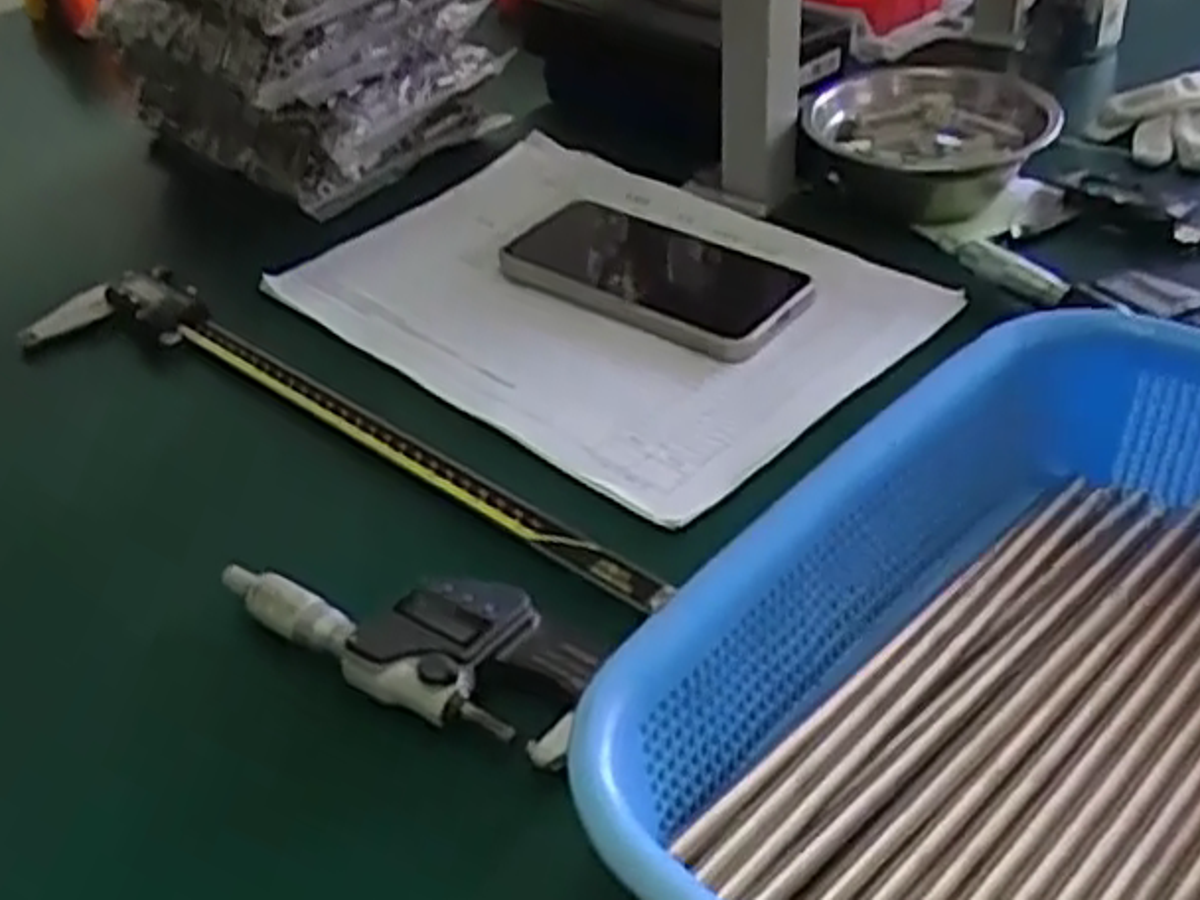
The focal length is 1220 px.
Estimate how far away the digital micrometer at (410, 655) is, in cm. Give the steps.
Endpoints: (221, 572), (574, 713)
Real size ≈ 13.6 cm
Apparent size = √((574 − 221)² + (713 − 572)²) = 380 px
Depth = focal length × real size / apparent size = 1220 × 13.6 / 380 = 43.7 cm
